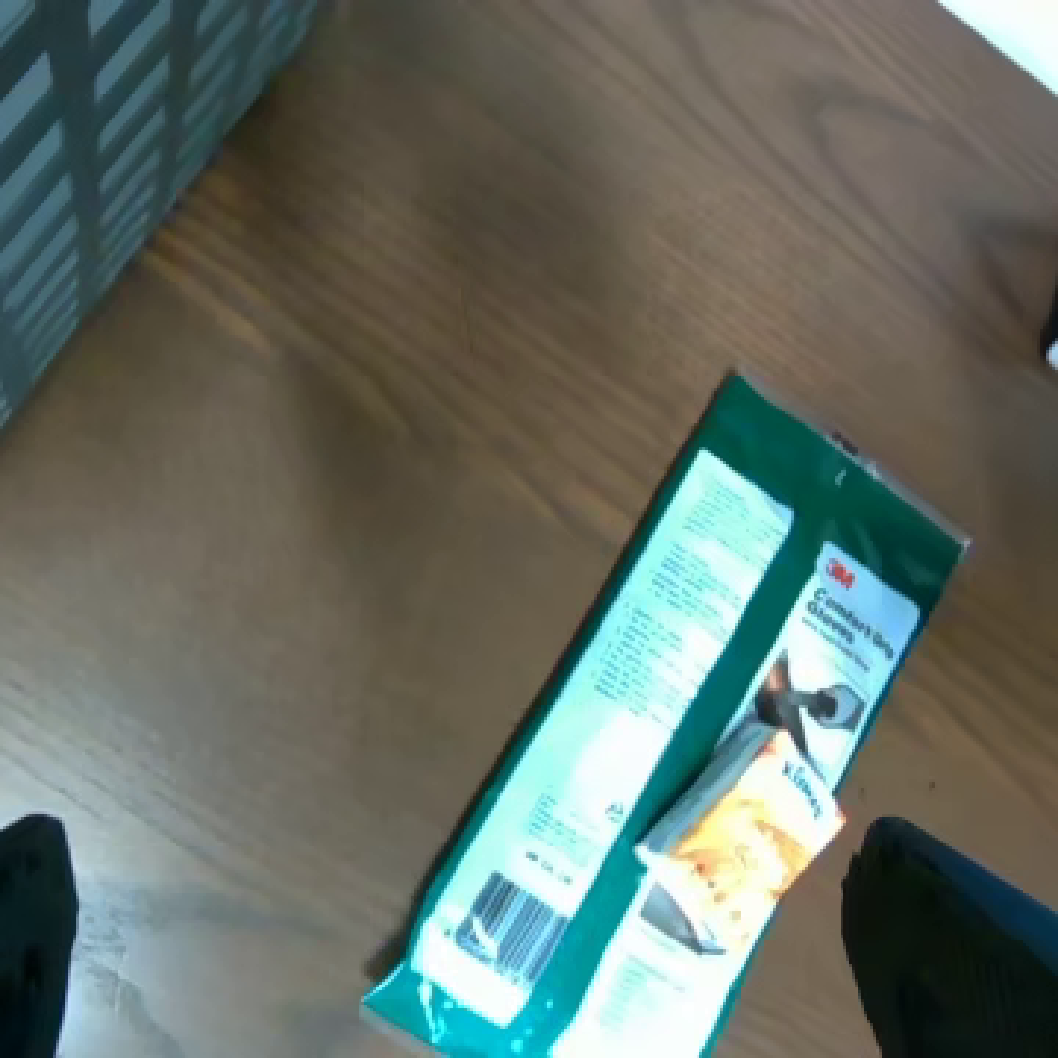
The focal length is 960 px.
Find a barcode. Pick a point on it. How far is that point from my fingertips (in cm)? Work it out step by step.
Where the fingertips would meet: at (456, 869), depth ≈ 9.5 cm
Barcode: at (512, 927), depth ≈ 36.0 cm
Ahead = object depth - fingertip depth = 36.0 - 9.5 = 26.5 cm
Right of the fingertips ≈ 1.9 cm
Down from the fingertips ≈ 11.6 cm
Distance = sqrt(ahead^2 + right^2 + down^2) = sqrt(26.5^2 + 1.9^2 + 11.6^2) = 29.0 cm
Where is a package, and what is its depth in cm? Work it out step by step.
Position in the image: (747, 630)
Edges: (545, 689), (817, 847)
Size in pixels = sqrt((817 - 545)^2 + (847 - 689)^2) = 315 px
Physical size ≈ 12.2 cm
Distance = focal length * physical size / size in pixels = 960 * 12.2 / 315 = 37.2 cm
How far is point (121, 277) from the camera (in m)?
0.361
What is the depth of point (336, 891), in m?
0.358
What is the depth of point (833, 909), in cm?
41.5
